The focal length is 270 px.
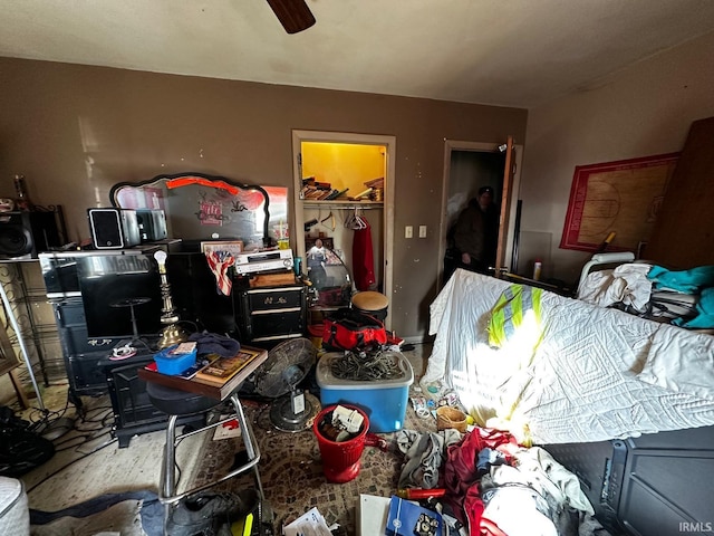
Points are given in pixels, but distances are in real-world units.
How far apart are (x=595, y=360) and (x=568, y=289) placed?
69cm

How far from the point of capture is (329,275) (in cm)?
306

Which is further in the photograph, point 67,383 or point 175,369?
point 67,383

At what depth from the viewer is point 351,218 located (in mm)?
2973

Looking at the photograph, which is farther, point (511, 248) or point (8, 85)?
point (511, 248)

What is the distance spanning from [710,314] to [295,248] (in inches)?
98.9

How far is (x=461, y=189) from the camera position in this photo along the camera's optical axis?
11.3 feet

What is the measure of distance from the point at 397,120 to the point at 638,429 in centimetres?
264

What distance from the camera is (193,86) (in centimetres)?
214

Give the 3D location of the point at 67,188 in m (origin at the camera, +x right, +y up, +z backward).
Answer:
(-2.23, 0.61, -2.05)

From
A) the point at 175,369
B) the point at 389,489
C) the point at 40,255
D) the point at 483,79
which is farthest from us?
the point at 483,79

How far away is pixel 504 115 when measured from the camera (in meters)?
2.74

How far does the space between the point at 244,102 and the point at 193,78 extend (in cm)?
40

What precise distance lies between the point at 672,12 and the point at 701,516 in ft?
7.63

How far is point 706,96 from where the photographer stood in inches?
61.3

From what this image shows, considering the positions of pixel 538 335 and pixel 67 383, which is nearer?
pixel 538 335

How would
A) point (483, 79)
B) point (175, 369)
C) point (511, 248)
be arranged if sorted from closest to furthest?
point (175, 369) < point (483, 79) < point (511, 248)

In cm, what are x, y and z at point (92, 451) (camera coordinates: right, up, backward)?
(-161, -111, -162)

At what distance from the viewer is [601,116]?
6.91 feet

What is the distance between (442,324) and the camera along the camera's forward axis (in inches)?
86.4

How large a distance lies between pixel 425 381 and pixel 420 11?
246 centimetres

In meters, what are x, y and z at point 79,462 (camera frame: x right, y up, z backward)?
(-1.61, -1.13, -1.54)

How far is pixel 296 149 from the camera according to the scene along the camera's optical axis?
7.79 ft
